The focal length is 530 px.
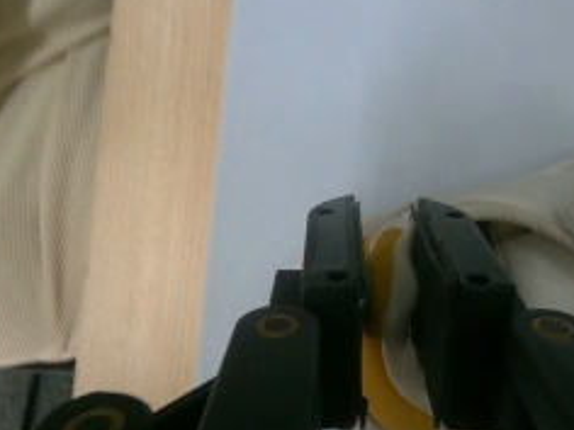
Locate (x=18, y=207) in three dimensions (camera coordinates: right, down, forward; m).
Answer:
(-0.112, -0.003, 0.233)

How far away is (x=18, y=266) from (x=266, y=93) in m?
0.142

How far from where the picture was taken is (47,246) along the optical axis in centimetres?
23.5

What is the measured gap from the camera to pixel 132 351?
0.193m

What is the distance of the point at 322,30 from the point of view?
169 millimetres

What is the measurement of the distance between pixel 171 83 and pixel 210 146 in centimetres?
2.6

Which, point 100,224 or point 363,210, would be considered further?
point 100,224

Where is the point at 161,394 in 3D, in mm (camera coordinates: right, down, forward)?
(-44, 65, 193)

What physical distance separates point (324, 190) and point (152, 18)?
0.087 metres

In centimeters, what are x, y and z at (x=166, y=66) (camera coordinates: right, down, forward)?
(-4.2, -5.2, 19.1)

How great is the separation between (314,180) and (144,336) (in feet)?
0.275

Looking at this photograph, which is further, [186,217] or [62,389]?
[62,389]

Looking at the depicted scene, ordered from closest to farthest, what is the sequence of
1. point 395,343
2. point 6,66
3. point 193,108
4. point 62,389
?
point 395,343 < point 193,108 < point 6,66 < point 62,389

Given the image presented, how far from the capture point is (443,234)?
0.093m

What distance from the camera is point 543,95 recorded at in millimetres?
169

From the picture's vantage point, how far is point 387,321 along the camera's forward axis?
0.331 feet

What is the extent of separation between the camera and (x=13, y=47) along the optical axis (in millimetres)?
238

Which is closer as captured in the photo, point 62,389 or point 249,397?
point 249,397

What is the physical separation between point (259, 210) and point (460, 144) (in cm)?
6.9

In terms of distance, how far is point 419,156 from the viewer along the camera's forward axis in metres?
0.170

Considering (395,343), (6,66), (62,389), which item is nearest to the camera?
(395,343)

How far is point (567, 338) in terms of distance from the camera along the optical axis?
6.9cm
